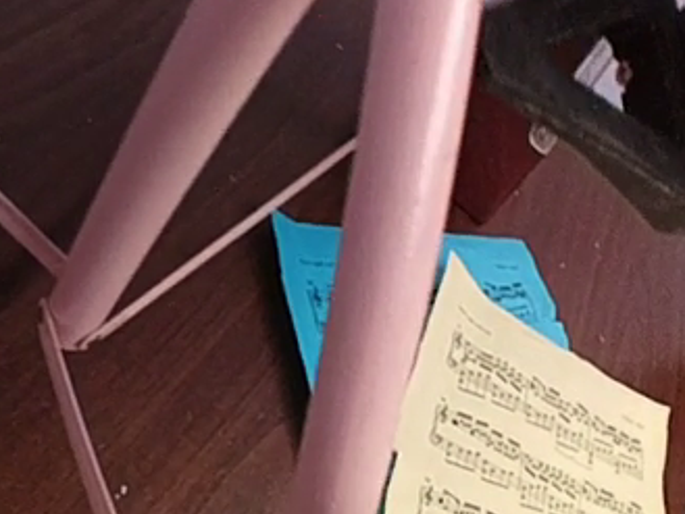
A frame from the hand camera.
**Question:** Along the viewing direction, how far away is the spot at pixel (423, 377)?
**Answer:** 34.9 cm

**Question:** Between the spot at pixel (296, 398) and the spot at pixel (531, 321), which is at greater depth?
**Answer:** The spot at pixel (531, 321)

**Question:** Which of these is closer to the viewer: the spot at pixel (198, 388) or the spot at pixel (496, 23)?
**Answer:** The spot at pixel (496, 23)

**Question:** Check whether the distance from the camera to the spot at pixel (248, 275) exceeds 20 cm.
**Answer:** Yes

